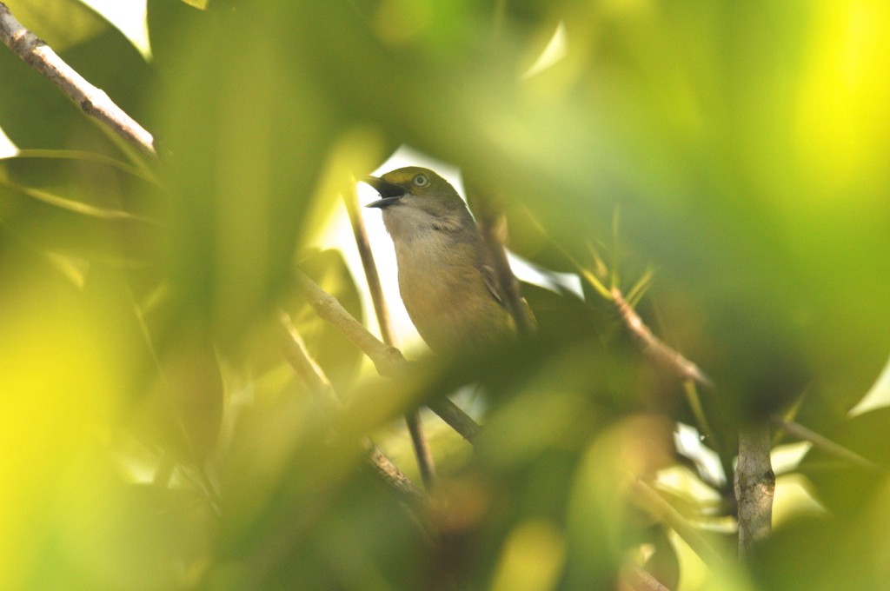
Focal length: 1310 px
- Could you estimate how far the small olive-green bird at pixel (441, 262) is from the camera (cm)?
- 35.7 cm or so.
